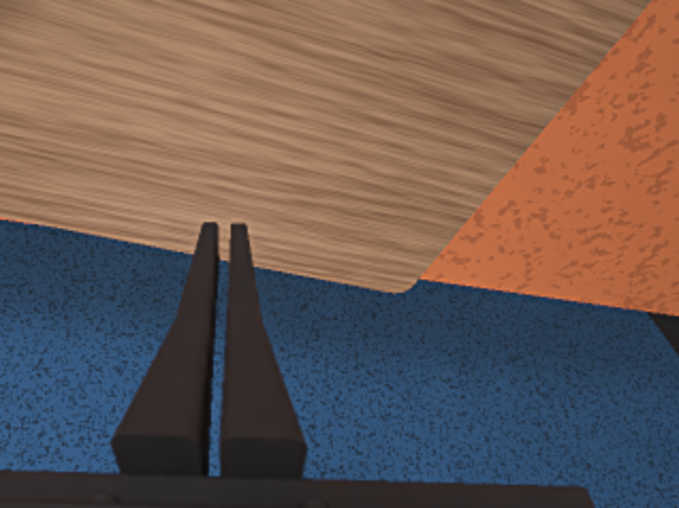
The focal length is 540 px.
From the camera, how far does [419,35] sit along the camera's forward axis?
258 mm

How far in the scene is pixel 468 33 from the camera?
262 millimetres

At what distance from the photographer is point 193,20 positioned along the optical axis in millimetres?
228

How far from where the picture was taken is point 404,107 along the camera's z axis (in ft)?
0.950

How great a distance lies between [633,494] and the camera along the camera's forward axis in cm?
81.5

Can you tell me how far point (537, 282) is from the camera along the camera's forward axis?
0.432m

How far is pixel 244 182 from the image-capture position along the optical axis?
1.018 ft

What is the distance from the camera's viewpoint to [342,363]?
763mm
